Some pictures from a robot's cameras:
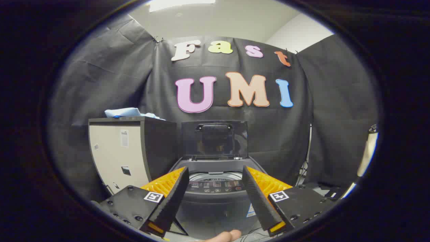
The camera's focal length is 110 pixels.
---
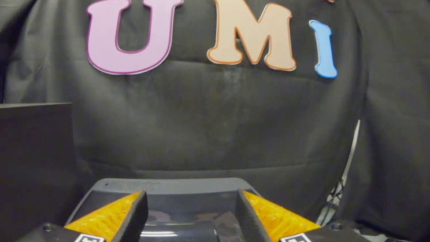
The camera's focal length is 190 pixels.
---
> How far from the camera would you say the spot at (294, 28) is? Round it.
58 centimetres
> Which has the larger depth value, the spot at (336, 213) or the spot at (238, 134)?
The spot at (336, 213)
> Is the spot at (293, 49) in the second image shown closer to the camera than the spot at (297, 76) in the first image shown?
Yes
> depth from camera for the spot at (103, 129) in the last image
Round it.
47 centimetres
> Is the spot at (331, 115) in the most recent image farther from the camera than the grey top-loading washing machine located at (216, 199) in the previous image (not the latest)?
Yes
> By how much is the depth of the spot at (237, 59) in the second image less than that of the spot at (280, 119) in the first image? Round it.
22 centimetres
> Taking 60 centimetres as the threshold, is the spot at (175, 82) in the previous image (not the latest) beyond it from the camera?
Yes
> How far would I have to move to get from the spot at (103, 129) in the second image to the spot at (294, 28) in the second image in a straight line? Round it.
75 centimetres
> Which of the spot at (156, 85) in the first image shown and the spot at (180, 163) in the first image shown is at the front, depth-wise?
The spot at (180, 163) in the first image shown
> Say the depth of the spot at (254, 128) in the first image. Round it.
74 centimetres
